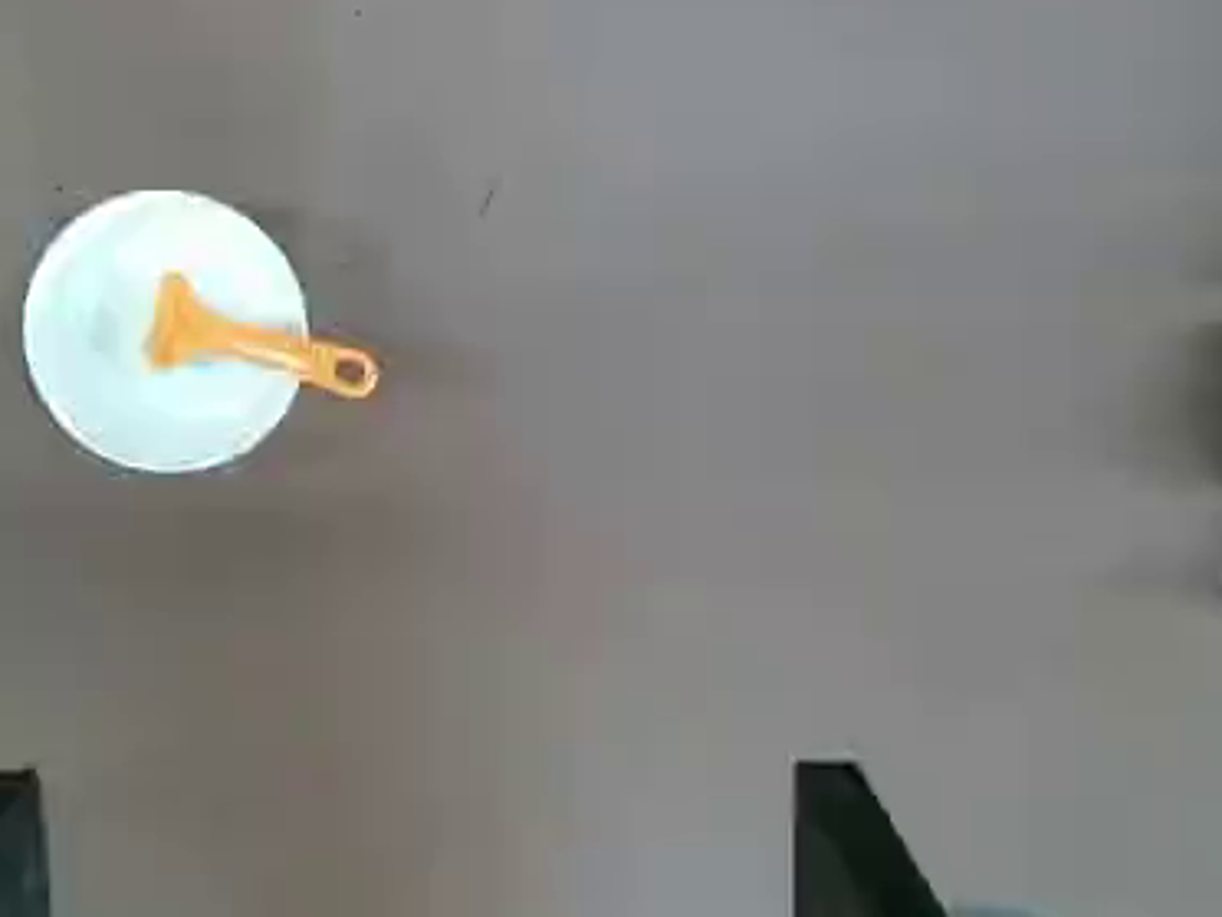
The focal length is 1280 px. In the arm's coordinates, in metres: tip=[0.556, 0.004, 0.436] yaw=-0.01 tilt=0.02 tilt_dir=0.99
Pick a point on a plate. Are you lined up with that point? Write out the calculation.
Plate: at (93, 346)
Where the gripper would land: (476, 351)
Offset right in the image ≈ -0.169 m
Offset up in the image ≈ 0.006 m
Image right, in the arm's axes = (cos(yaw), sin(yaw)) = (cos(-0.01), sin(-0.01)) = (1.000, -0.010)
Image up, in the arm's axes = (-sin(yaw), cos(yaw)) = (0.010, 1.000)
Move = offset right · image right + offset up · image up = -0.169 · (1.000, -0.010) + 0.006 · (0.010, 1.000) = (-0.169, 0.008) m
New position = tip + move = (0.556, 0.004) + (-0.169, 0.008) = (0.387, 0.012) m
Distance to move = √((-0.169)² + 0.008²) = 0.169 m
Lined up (within 0.02 m)? 0.169 ≥ 0.02, so no
